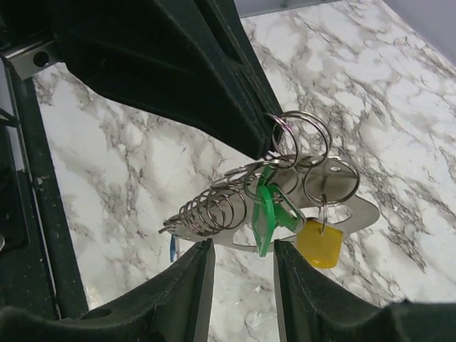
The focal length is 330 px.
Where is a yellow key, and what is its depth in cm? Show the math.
Location: (319, 249)
Edges: (297, 236), (339, 253)
Apparent span = √((339 − 297)² + (253 − 236)²) = 45 px
Physical span ≈ 2.2 cm
Distance from the camera = focal length × physical span / apparent span = 330 × 2.2 / 45 = 16.1 cm
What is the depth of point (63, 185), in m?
0.422
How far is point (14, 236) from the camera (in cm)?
37.9
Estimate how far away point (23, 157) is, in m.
0.440
